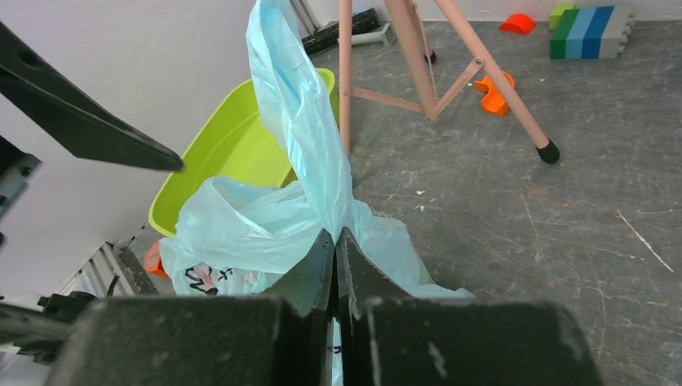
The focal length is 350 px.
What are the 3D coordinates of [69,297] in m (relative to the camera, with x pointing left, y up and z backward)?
(0.356, -0.136, -0.454)

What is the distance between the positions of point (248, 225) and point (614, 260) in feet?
1.112

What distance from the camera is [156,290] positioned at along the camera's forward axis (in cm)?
59.5

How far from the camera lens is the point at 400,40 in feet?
1.311

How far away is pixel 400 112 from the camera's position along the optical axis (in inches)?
22.32

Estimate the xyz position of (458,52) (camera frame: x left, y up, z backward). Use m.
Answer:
(-0.202, 0.240, -0.584)

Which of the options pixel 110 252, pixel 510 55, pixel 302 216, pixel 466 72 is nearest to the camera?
pixel 302 216

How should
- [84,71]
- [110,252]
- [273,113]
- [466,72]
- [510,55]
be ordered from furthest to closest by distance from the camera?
[110,252] > [84,71] > [510,55] > [466,72] > [273,113]

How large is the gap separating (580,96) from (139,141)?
491 mm

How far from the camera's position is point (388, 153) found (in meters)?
0.528

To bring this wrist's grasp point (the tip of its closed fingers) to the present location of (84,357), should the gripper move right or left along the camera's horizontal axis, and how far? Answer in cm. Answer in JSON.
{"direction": "left", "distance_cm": 2.1}

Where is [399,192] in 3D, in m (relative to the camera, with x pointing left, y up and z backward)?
(-0.082, 0.002, -0.479)

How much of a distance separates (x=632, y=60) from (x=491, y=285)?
0.342 metres

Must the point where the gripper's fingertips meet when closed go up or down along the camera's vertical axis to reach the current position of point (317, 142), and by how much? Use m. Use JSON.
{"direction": "up", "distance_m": 0.035}

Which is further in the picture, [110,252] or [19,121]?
[110,252]

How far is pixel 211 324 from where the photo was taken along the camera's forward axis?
0.105 ft

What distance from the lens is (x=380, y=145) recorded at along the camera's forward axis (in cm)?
54.6

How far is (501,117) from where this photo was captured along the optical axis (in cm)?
47.2

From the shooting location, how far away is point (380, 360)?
3.0cm

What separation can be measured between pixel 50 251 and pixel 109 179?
178 millimetres

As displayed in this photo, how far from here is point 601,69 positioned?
1.455ft

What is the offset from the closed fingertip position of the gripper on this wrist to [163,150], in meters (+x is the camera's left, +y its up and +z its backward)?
(0.095, 0.041, -0.039)

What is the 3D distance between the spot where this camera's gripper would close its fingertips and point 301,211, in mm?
37

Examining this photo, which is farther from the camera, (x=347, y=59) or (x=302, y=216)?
(x=347, y=59)

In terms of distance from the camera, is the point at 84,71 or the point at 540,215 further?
the point at 84,71

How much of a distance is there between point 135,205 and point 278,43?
0.794 metres

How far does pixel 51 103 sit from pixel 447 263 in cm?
36.8
